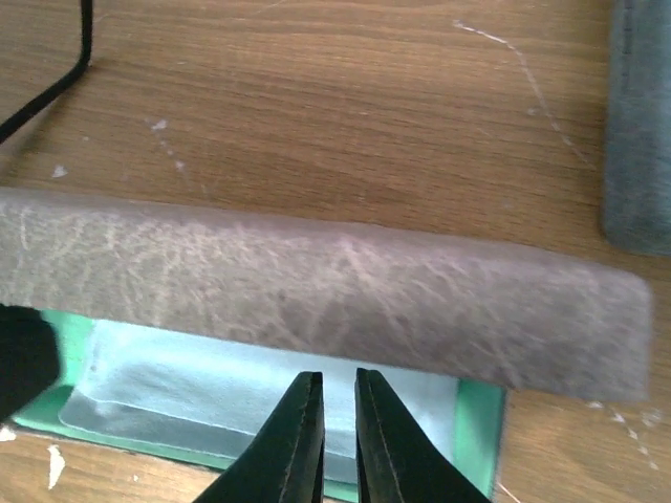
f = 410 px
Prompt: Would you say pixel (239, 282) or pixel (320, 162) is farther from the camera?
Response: pixel (320, 162)

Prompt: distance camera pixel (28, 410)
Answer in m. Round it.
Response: about 0.13 metres

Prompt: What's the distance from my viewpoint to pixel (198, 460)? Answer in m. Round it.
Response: about 0.12 metres

